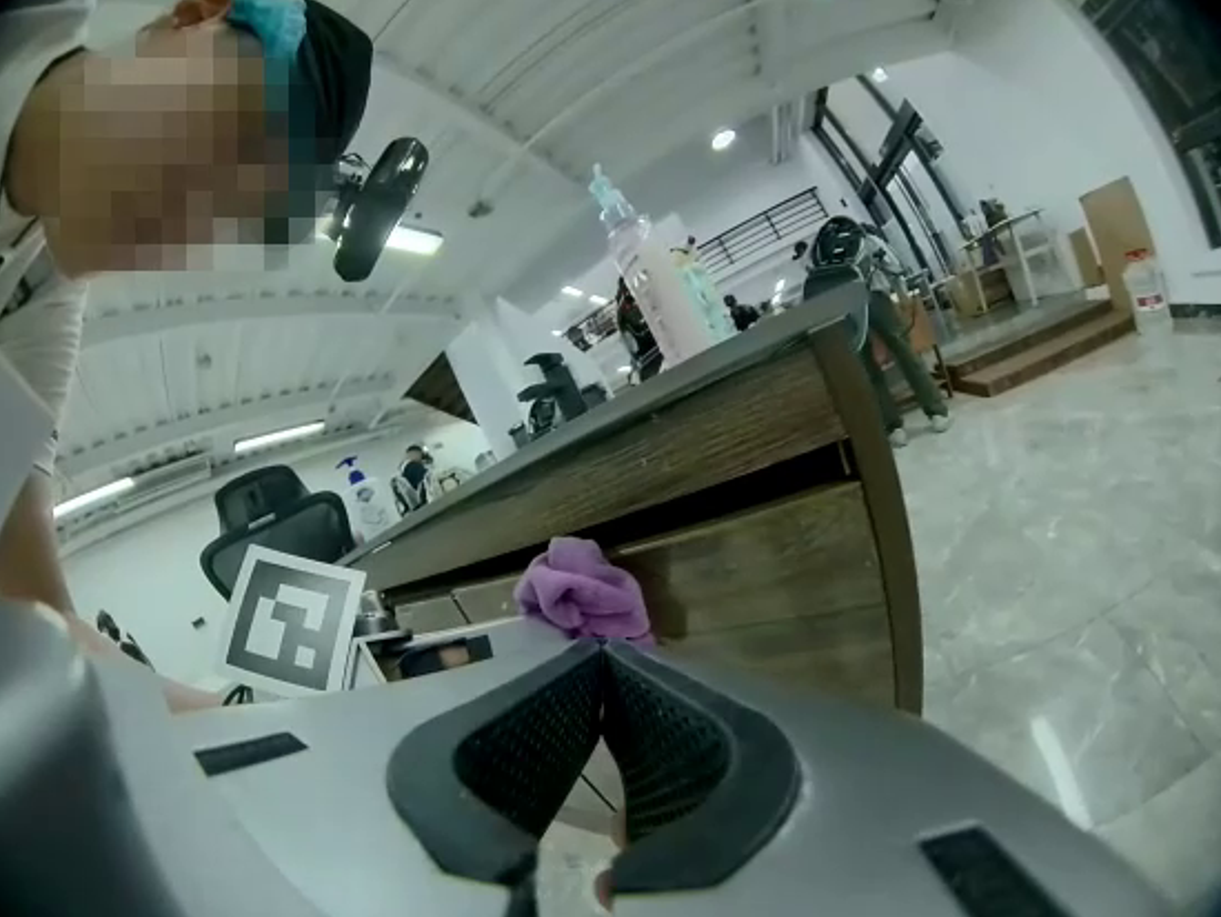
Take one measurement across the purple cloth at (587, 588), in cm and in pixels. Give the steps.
Physical span ≈ 7.6 cm
Edges: (519, 580), (642, 595)
Span in pixels = sqrt((642 - 519)^2 + (595 - 580)^2) = 124 px
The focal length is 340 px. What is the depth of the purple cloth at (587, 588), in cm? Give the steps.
Distance = focal length * physical span / span in pixels = 340 * 7.6 / 124 = 20.8 cm
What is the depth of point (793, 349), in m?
0.142
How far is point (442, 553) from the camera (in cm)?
30.7
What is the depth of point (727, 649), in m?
0.211
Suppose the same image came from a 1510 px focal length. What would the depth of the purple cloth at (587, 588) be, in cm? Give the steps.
Distance = focal length * physical span / span in pixels = 1510 * 7.6 / 124 = 92.5 cm
